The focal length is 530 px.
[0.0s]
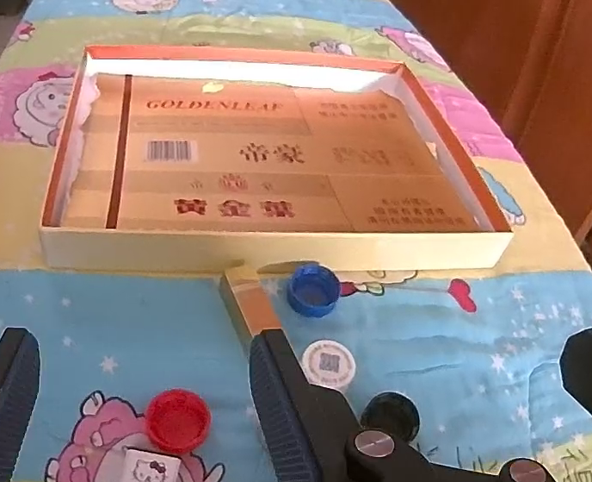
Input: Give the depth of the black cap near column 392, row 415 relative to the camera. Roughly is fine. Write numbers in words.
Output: Two hundred sixty-three millimetres.
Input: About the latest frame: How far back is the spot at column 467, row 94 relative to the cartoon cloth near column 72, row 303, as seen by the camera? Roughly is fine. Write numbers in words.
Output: Two hundred seventy-five millimetres.
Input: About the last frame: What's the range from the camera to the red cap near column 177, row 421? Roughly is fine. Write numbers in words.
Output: Two hundred forty-one millimetres.
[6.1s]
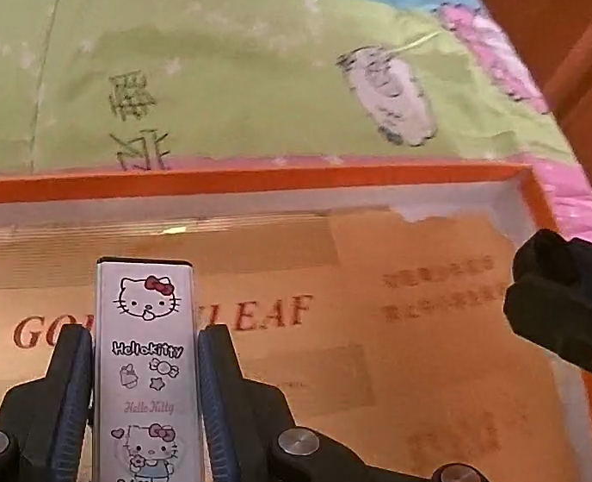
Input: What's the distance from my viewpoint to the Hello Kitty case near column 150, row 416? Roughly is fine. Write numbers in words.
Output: One hundred twelve millimetres.
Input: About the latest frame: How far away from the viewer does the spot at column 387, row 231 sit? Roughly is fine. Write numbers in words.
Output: Two hundred forty-five millimetres.
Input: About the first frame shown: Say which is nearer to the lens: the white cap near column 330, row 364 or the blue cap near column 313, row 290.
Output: The white cap.
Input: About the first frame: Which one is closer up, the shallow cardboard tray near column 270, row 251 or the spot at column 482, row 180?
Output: The shallow cardboard tray near column 270, row 251.
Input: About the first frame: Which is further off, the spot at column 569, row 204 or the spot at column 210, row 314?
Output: The spot at column 569, row 204.
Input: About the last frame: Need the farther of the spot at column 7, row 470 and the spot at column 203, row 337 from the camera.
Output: The spot at column 203, row 337.
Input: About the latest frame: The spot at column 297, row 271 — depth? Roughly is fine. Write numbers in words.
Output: Two hundred twenty millimetres.
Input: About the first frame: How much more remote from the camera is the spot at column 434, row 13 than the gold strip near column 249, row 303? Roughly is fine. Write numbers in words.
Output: Six hundred seventy millimetres.
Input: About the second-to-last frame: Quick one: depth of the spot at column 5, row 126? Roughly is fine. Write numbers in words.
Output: Three hundred seventy-two millimetres.
